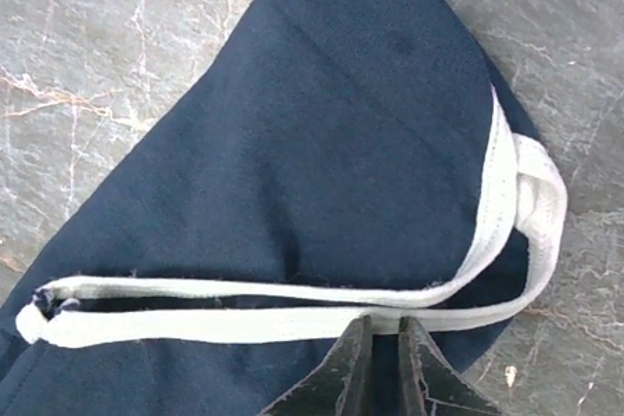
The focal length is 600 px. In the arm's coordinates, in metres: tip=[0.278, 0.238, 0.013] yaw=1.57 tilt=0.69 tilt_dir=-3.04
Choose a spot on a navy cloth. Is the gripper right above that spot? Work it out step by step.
Navy cloth: at (298, 180)
Going straight down, the gripper lands at: (385, 330)
Offset right in the picture: about -0.021 m
Offset up in the picture: about 0.037 m
Picture right, in the arm's axes = (cos(yaw), sin(yaw)) = (cos(1.57), sin(1.57)) = (0.001, 1.000)
Picture up, in the arm's axes = (-sin(yaw), cos(yaw)) = (-1.000, 0.001)
Move = offset right * picture right + offset up * picture up = -0.021 * (0.001, 1.000) + 0.037 * (-1.000, 0.001) = (-0.037, -0.021) m
New position = tip + move = (0.278, 0.238) + (-0.037, -0.021) = (0.241, 0.217) m
Length of the move = sqrt((-0.037)^2 + (-0.021)^2) = 0.043 m
Lined up (within 0.02 m)? 0.043 >= 0.02, so no
